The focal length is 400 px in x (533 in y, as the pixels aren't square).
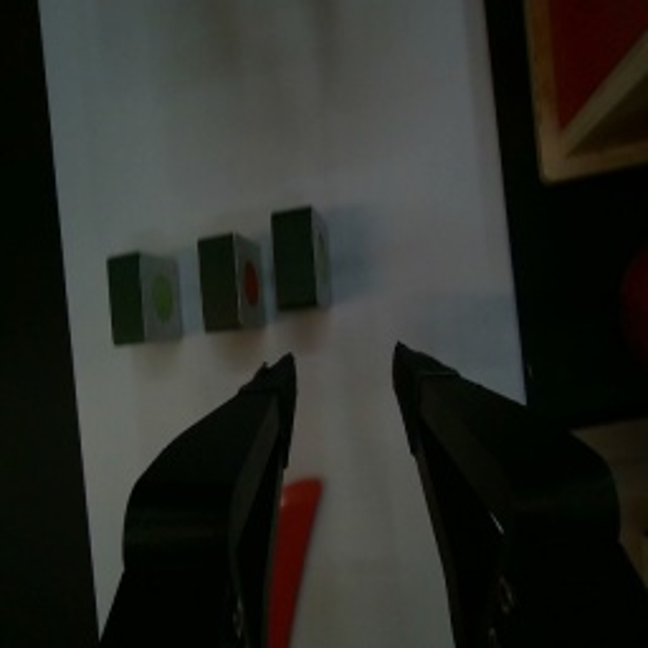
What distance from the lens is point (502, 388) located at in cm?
20.7

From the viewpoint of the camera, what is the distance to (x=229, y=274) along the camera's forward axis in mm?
195

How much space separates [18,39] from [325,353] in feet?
0.82

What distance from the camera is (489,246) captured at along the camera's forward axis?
207mm

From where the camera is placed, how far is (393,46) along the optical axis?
0.702ft

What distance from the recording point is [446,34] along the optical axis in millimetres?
209

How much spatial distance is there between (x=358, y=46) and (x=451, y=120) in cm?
6.0

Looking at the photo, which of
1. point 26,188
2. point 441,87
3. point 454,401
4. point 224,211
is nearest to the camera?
point 454,401

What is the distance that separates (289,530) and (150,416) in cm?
10.0

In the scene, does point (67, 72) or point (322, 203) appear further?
point (67, 72)

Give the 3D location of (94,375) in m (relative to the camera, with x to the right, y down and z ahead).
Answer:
(-0.146, 0.024, 0.249)

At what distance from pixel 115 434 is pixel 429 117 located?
0.767ft

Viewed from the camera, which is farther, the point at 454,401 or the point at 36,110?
the point at 36,110

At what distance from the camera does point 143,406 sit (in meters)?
0.24

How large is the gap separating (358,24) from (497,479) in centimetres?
20.5

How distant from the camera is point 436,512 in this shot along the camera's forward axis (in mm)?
110

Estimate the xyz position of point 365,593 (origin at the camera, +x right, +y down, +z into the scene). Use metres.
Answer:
(0.022, 0.113, 0.221)

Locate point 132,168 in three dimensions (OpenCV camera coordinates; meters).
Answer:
(-0.119, -0.072, 0.241)

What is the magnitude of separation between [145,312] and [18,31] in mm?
179

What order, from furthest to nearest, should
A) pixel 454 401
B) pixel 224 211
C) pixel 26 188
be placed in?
1. pixel 26 188
2. pixel 224 211
3. pixel 454 401

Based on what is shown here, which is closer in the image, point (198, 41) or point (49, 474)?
point (198, 41)

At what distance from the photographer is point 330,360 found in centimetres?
22.2

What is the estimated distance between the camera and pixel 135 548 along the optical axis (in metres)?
0.07
